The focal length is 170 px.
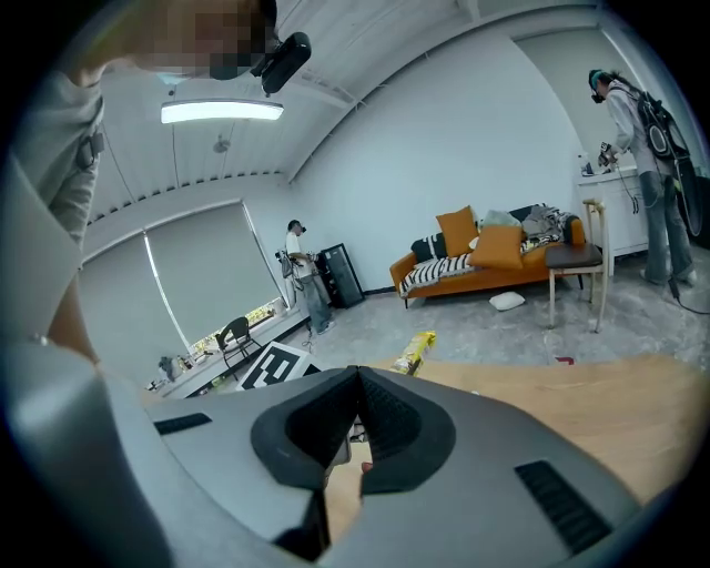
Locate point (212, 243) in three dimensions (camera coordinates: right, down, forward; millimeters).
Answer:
(-2334, -682, 2121)

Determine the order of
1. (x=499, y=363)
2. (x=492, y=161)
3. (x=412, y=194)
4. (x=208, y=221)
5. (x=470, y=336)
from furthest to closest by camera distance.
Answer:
1. (x=208, y=221)
2. (x=412, y=194)
3. (x=492, y=161)
4. (x=470, y=336)
5. (x=499, y=363)

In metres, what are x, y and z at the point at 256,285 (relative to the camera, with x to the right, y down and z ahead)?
(-1.737, -0.007, 2.591)

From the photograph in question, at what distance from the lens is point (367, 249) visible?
2559 millimetres

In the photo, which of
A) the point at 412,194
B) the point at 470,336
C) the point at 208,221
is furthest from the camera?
the point at 208,221

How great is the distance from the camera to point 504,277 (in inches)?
40.80

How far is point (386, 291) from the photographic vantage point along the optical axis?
2.681 metres

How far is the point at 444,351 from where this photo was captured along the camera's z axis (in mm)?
1023

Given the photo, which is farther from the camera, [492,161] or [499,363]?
[492,161]

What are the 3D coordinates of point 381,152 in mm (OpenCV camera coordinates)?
(288, -1718, 1798)

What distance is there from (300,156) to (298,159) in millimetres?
50

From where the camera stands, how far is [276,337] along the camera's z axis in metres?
2.544

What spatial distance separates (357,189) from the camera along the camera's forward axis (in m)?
2.225

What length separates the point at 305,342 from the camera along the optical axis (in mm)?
2145

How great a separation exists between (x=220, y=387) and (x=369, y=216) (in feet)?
10.393

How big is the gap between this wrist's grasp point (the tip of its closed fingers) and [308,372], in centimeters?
4.2

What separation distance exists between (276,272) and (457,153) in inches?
120.59

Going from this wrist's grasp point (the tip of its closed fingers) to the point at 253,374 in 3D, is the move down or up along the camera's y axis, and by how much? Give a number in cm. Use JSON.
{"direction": "down", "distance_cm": 3.1}

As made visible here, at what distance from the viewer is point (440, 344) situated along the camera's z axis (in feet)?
3.594

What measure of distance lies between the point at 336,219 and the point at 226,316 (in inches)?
94.01

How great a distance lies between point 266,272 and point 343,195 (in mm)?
1843

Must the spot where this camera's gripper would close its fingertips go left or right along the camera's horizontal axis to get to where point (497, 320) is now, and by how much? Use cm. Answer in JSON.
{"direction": "right", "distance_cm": 102.9}

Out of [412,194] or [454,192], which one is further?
[412,194]

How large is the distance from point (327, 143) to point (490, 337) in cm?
319.4

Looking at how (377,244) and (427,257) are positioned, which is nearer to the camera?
(427,257)

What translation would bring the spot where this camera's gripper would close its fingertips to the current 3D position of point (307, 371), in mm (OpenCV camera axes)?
(-35, 17, 19)

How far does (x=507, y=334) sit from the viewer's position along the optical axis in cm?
84.5
